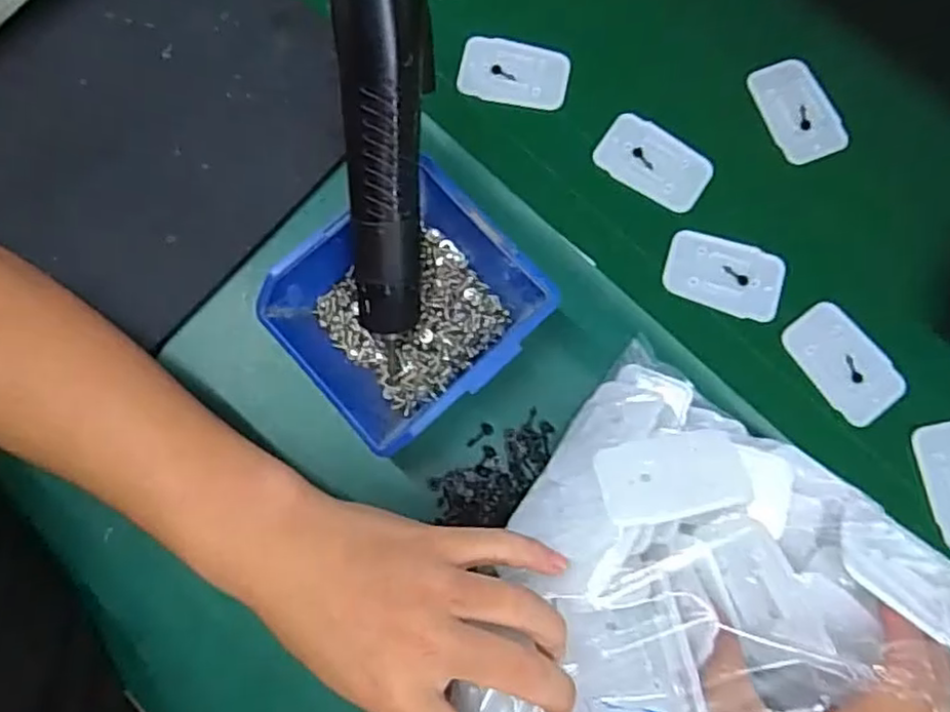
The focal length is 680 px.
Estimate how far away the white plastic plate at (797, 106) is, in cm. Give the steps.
Edge pixels: (773, 64), (823, 160)
True span ≈ 7.1 cm
Span in the image = √((823 − 773)² + (160 − 64)²) = 108 px
Depth = focal length × true span ÷ span in the image = 680 × 7.1 ÷ 108 = 44.7 cm
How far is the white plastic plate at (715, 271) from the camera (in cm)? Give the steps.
Edge pixels: (665, 261), (782, 292)
True span ≈ 7.4 cm
Span in the image = √((782 − 665)² + (292 − 261)²) = 121 px
Depth = focal length × true span ÷ span in the image = 680 × 7.4 ÷ 121 = 41.6 cm
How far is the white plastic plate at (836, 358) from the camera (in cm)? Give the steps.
Edge pixels: (802, 314), (885, 413)
True span ≈ 7.7 cm
Span in the image = √((885 − 802)² + (413 − 314)²) = 129 px
Depth = focal length × true span ÷ span in the image = 680 × 7.7 ÷ 129 = 40.6 cm
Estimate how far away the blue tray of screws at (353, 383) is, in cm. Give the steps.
Edge pixels: (313, 384), (494, 227)
True span ≈ 13.1 cm
Span in the image = √((494 − 313)² + (384 − 227)²) = 240 px
Depth = focal length × true span ÷ span in the image = 680 × 13.1 ÷ 240 = 37.1 cm
